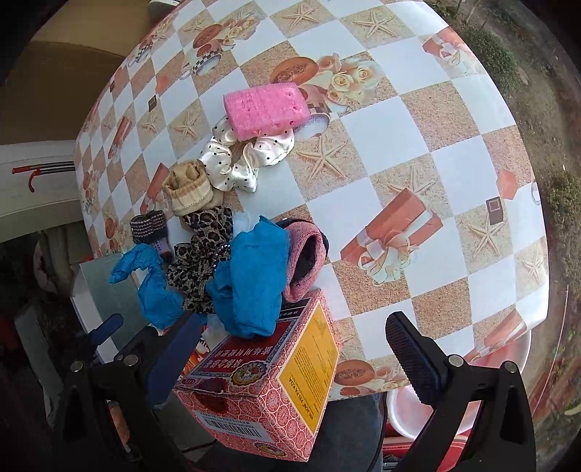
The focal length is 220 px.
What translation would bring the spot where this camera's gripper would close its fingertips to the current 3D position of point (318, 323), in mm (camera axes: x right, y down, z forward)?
(22, 31, 62)

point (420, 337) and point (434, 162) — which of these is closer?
point (420, 337)

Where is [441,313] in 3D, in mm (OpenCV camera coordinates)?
(157, 69, 191)

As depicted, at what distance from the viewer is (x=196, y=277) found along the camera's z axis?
8.54 inches

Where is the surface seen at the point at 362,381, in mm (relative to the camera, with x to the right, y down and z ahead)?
(85, 162, 230)

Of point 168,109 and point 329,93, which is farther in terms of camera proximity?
point 168,109

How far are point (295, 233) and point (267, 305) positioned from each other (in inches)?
2.31

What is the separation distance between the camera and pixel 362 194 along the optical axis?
0.194m

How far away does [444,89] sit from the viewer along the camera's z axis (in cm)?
13.9

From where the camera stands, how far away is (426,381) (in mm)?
63

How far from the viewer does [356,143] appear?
7.27 inches

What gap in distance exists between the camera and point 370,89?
6.52 inches

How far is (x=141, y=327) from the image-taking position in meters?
0.308

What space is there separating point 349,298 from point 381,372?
10.5 centimetres

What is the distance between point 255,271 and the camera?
143 mm

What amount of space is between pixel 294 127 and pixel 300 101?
3.1 centimetres

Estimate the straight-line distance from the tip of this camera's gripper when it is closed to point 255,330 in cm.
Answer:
3.2

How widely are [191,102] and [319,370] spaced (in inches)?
13.06

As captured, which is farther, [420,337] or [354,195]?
[354,195]

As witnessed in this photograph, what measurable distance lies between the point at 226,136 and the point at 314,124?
0.084 m

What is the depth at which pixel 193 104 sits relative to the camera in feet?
0.735

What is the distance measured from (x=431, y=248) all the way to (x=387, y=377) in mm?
159

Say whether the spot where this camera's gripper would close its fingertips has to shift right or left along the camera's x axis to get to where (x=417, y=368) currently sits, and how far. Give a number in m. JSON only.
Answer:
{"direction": "right", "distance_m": 0.049}

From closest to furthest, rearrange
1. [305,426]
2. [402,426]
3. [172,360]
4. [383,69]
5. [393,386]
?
[172,360] < [305,426] < [383,69] < [393,386] < [402,426]

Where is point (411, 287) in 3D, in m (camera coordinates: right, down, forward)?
(0.117, 0.039, 0.198)

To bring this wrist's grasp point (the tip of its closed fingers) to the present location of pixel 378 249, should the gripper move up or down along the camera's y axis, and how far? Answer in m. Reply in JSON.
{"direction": "up", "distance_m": 0.035}

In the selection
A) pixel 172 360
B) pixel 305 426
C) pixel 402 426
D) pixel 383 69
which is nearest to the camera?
pixel 172 360
